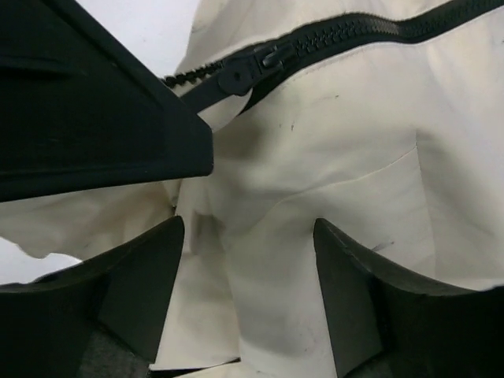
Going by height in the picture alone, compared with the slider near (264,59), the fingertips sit lower.
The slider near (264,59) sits 2.9in from the gripper's fingertips.
